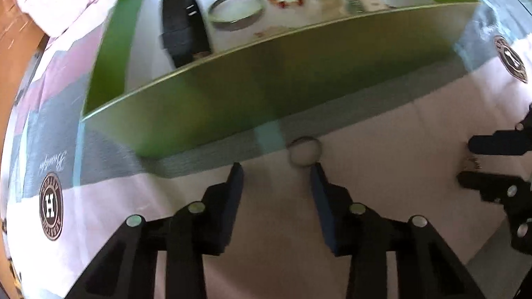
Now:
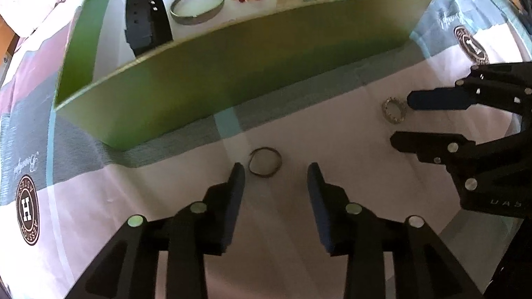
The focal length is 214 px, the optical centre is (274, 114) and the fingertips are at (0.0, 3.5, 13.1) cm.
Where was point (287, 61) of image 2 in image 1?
[335, 75]
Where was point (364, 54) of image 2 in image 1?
[409, 67]
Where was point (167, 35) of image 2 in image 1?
[203, 43]
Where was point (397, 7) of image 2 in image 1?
[442, 19]
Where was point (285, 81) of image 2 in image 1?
[332, 94]
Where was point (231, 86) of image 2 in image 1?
[274, 99]
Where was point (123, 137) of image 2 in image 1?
[156, 146]
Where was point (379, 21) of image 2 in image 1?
[427, 34]
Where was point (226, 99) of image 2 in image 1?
[269, 112]
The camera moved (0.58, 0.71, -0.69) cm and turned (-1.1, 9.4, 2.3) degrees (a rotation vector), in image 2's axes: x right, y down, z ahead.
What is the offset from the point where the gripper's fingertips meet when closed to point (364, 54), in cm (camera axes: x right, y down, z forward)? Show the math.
In image 1: (409, 67)
Lens distortion: too large to triangulate
Depth ≈ 16.1 cm
Right of the camera ≈ 7.4 cm
Down from the camera ≈ -5.0 cm
From the fingertips = (right, down, depth) − fingertips = (7.4, -5.0, 16.1) − (0.0, 3.5, 13.1) = (7.4, -8.5, 3.0) cm
Is that point where the fingertips would close? no
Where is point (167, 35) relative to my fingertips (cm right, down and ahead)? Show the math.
In image 1: (203, 43)
Lens distortion: too large to triangulate
Depth ≈ 15.9 cm
Right of the camera ≈ -9.3 cm
Down from the camera ≈ -6.8 cm
From the fingertips = (right, down, depth) − fingertips = (-9.3, -6.8, 15.9) − (0.0, 3.5, 13.1) = (-9.3, -10.3, 2.8) cm
Is that point where the fingertips would close? no
